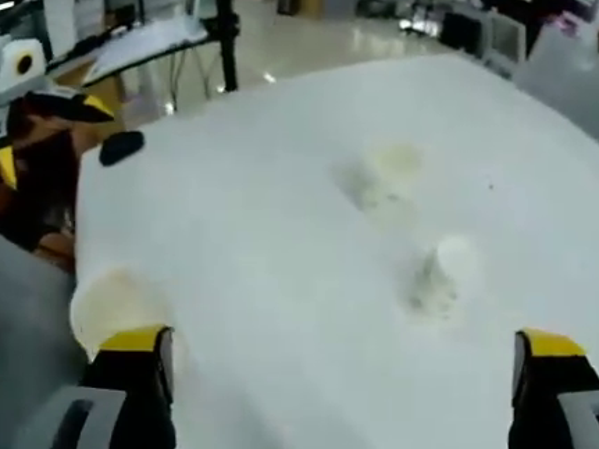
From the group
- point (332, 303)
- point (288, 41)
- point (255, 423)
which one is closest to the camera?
point (255, 423)

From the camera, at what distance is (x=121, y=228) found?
0.36 metres

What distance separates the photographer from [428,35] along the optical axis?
12.326 feet

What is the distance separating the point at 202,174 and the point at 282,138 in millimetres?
147

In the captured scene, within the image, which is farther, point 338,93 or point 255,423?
point 338,93

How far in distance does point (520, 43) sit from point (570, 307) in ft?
6.06

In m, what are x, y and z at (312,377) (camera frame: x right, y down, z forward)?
(0.007, 0.139, 0.243)

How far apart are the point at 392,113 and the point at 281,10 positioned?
5306 millimetres

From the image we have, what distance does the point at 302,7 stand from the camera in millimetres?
4164

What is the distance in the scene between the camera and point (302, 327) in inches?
10.86

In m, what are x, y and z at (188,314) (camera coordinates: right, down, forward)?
(-0.118, 0.095, 0.286)

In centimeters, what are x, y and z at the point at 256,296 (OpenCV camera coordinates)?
(-4.6, 7.5, 29.8)

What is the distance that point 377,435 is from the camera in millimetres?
202

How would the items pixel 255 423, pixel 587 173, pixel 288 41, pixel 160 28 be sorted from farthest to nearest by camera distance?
pixel 288 41 → pixel 160 28 → pixel 587 173 → pixel 255 423

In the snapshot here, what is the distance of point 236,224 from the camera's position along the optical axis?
1.186ft

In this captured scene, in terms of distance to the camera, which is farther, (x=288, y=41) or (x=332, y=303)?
(x=288, y=41)

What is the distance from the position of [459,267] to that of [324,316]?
0.14 m

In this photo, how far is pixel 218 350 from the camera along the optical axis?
10.27 inches

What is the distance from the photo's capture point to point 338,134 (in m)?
0.48

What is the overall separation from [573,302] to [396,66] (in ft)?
2.43

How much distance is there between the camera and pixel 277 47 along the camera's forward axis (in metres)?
3.19

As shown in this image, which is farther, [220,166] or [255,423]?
[220,166]

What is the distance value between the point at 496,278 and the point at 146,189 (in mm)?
498
